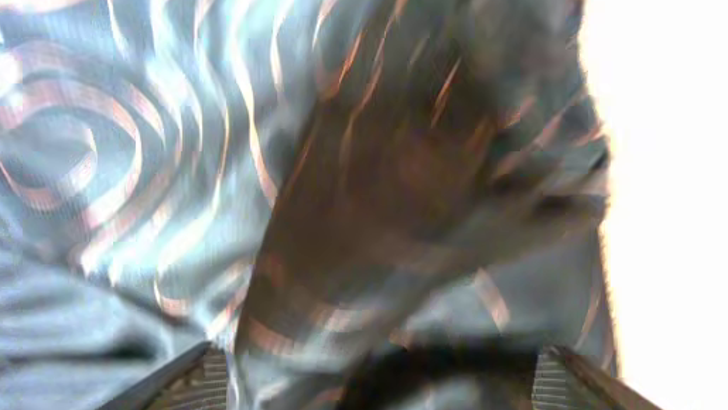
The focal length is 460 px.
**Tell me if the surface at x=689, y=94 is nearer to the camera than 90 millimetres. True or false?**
False.

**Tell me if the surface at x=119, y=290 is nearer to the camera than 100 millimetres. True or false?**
False.

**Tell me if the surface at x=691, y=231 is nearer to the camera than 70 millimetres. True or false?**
False.

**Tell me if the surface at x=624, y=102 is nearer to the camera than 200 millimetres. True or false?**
True.

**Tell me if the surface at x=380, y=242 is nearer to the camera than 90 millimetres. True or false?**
False.

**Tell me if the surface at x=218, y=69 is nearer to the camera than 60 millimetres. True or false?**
False.

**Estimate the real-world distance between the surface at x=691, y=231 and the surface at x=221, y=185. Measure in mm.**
165

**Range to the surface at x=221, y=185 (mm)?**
154

